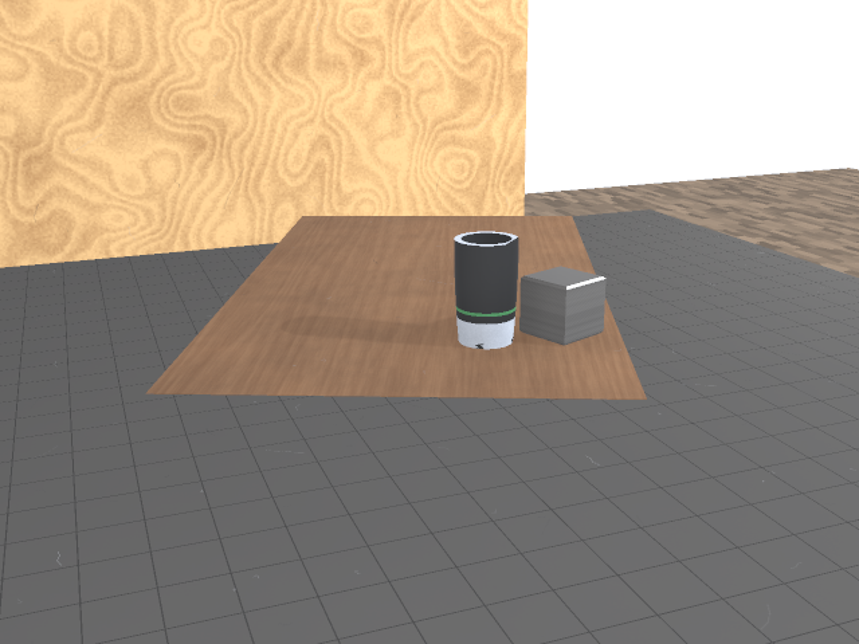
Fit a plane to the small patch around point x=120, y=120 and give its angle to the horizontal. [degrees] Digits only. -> 90
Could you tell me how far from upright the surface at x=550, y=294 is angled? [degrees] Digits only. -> 0
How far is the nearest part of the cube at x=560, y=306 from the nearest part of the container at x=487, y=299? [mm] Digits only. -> 6
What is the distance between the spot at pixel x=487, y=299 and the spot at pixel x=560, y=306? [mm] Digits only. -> 36
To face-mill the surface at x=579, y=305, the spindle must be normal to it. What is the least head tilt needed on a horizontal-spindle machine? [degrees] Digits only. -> 0
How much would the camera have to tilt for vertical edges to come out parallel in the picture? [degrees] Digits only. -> 18
